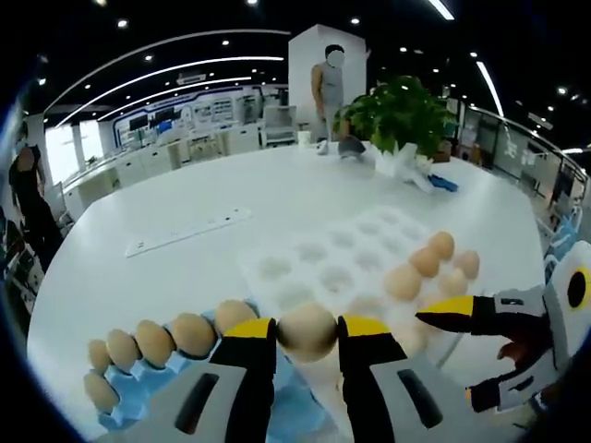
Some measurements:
farther one between the white tray near (305, 263) and the spot at (415, 83): The spot at (415, 83)
distance from the white tray near (305, 263) to the egg near (307, 332): 0.139 m
the egg near (307, 332) camera distance: 0.095 m
